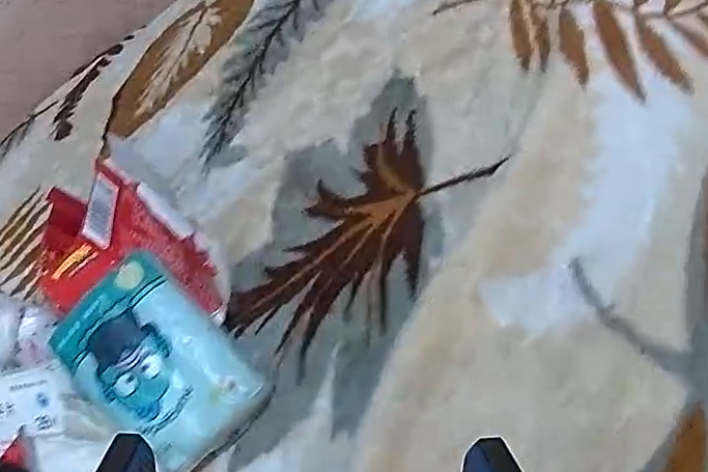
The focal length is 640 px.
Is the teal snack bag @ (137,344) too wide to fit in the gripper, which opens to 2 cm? Yes.
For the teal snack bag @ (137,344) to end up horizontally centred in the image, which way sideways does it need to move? Right.
